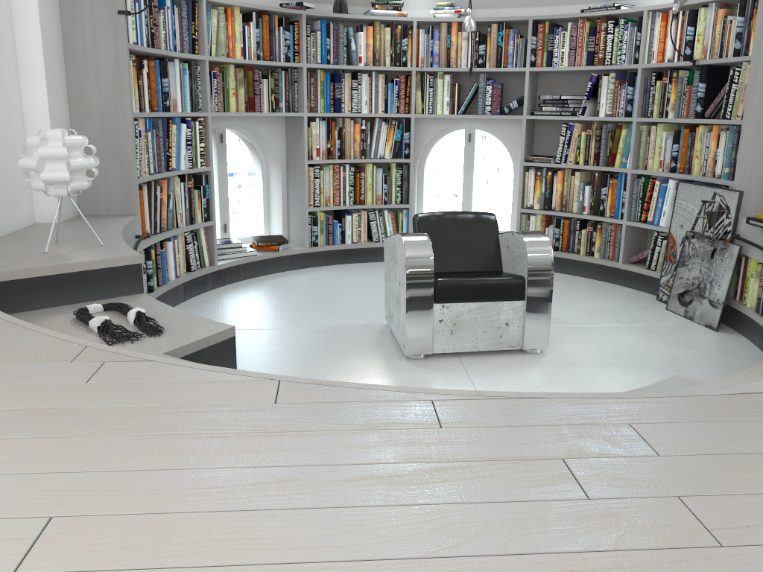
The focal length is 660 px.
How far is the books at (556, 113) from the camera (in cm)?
545.8
